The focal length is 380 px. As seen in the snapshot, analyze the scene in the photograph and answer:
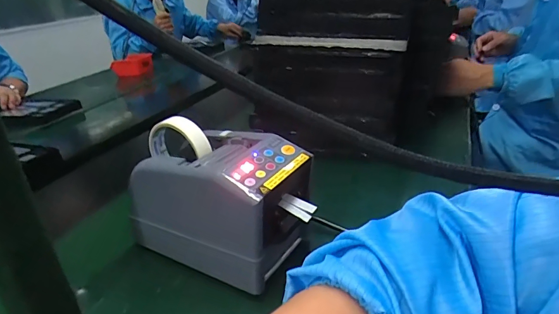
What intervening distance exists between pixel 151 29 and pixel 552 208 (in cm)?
181.3

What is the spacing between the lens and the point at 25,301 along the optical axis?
31.3 cm

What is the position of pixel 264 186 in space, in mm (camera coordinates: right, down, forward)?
(-13, 26, 340)

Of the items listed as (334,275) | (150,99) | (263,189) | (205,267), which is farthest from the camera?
(150,99)

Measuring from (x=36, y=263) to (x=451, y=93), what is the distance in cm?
84.7

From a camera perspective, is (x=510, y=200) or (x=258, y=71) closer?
(x=510, y=200)

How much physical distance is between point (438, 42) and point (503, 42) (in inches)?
23.31

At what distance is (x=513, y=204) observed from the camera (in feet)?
0.819

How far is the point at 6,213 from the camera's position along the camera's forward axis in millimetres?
292

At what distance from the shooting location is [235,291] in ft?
1.252

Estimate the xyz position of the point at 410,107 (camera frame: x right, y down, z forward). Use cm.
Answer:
(26.7, -10.2, 78.1)

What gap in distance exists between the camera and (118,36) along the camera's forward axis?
1.697 m

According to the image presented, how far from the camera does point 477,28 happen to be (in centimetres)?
141.9

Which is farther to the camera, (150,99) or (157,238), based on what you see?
(150,99)

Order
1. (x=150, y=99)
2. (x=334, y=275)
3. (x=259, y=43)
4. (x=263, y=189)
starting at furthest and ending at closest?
(x=150, y=99) > (x=259, y=43) > (x=263, y=189) > (x=334, y=275)

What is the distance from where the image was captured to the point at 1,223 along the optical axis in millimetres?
290

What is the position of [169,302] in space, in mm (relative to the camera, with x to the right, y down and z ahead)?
(-111, 147, 380)

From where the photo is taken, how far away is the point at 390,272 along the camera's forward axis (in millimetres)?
241

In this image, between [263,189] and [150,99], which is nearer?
[263,189]

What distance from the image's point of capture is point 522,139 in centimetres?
111.4

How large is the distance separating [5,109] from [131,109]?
506mm

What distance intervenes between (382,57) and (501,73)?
36.2cm

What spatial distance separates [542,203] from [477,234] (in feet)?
0.137
